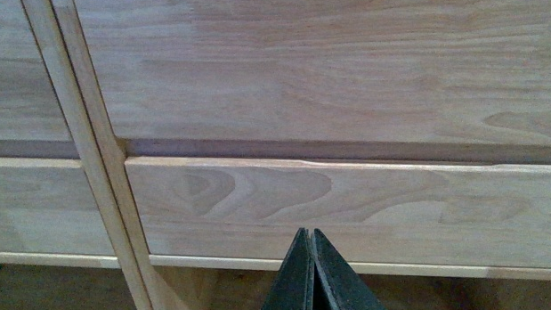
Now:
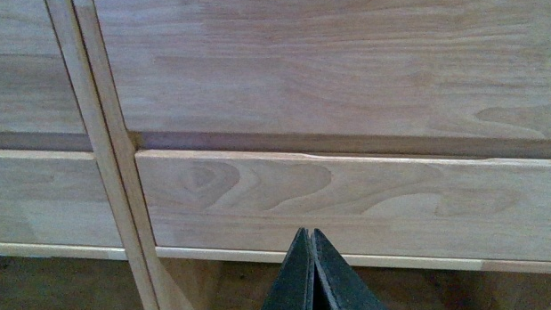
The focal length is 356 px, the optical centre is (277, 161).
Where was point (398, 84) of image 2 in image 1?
[402, 88]
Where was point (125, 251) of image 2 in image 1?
[117, 260]
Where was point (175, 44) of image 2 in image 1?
[164, 47]
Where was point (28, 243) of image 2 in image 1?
[17, 252]
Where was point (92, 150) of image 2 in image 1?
[78, 157]
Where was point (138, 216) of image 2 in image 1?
[130, 224]
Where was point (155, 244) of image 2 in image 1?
[148, 252]
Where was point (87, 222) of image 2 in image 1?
[77, 230]
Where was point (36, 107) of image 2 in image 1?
[18, 113]
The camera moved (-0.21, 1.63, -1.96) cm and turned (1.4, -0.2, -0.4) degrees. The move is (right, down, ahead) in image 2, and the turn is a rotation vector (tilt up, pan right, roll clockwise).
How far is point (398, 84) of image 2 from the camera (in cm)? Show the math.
Match in image 1: (402, 88)
Lens distortion: small
With the camera's turn undone = (402, 88) rotated by (-1.4, 0.2, 0.4) degrees = (403, 98)
Parallax in y = 98 - 84 = 14 px
Pixels from centre = 98 - 161 = -63 px
Depth = (focal length · move down - pixels from centre · move ahead) / parallax = (356 · 1.63 - (-63) · (-1.96)) / 14 = (580.28 - 123.48) / 14 = 456.8 / 14 = 32.6 cm
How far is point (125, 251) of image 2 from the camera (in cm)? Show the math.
Match in image 1: (117, 260)
Lens distortion: small
With the camera's turn undone = (117, 260) rotated by (-1.4, 0.2, 0.4) degrees = (117, 268)
Parallax in y = 268 - 251 = 17 px
Pixels from centre = 268 - 161 = 107 px
Depth = (focal length · move down - pixels from centre · move ahead) / parallax = (356 · 1.63 - 107 · (-1.96)) / 17 = (580.28 - (-209.72)) / 17 = 790 / 17 = 46.5 cm
